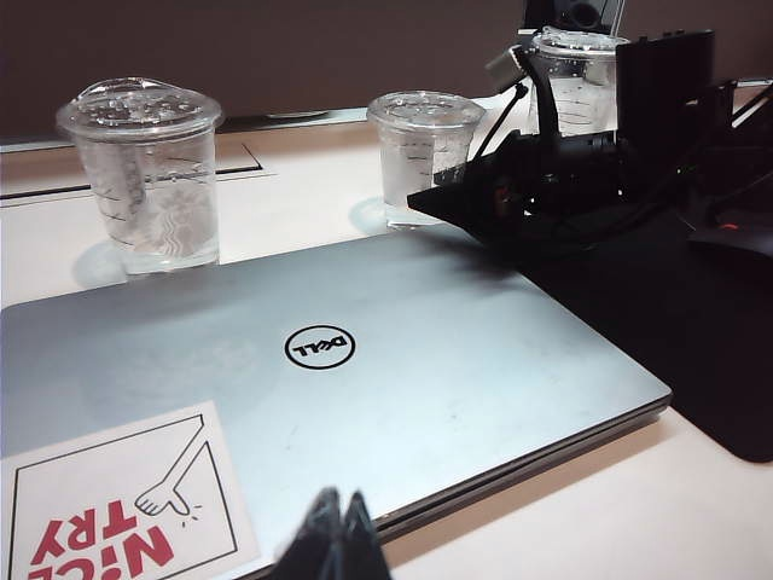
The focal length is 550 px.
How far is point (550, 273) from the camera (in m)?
0.429
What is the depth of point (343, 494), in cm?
23.6
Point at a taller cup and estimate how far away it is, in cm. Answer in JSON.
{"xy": [140, 132], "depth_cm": 31.2}
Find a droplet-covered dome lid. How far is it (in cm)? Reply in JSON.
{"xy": [133, 109], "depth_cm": 33.5}
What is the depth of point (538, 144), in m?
0.379
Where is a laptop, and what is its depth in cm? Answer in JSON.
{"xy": [395, 367], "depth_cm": 30.5}
